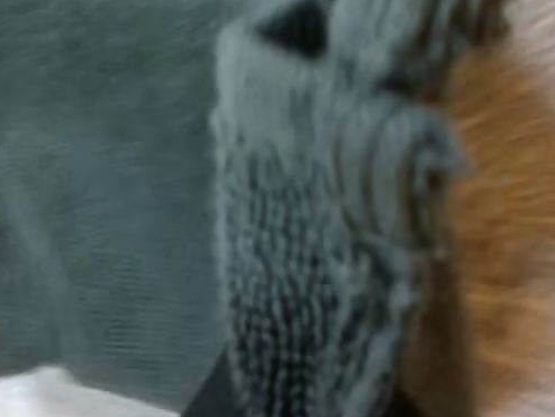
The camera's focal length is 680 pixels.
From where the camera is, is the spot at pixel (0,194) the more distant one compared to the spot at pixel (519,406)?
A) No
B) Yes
A
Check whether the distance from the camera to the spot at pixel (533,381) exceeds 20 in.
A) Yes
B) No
B
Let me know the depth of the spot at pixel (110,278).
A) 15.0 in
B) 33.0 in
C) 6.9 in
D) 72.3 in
C
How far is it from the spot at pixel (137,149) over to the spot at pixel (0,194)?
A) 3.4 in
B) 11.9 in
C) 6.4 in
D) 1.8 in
D
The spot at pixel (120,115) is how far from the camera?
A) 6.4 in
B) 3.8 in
A
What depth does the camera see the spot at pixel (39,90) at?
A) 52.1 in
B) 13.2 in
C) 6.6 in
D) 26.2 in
C
